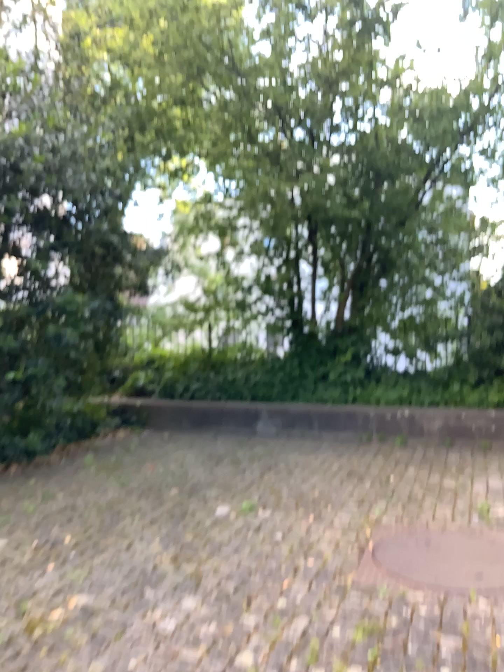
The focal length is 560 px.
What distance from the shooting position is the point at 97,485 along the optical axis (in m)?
4.19

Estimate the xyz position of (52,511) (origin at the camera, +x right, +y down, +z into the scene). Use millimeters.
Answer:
(-1288, 1189, 3662)

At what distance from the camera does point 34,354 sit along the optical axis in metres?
4.55

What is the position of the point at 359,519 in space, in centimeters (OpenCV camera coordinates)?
(69, 121, 356)

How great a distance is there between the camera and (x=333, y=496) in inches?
157

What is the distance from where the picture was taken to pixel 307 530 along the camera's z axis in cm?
339

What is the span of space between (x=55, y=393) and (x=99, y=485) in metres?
0.87

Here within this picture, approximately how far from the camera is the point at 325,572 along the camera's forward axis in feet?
9.28

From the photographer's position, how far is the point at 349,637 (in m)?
2.22

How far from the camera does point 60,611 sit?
8.03 ft

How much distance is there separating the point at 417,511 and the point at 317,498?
0.67m

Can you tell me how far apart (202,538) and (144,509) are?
0.62 m

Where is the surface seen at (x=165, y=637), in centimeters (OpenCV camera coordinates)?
(-34, 123, 224)

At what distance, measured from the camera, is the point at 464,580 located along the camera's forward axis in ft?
8.93

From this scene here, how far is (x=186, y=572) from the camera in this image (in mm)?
2826
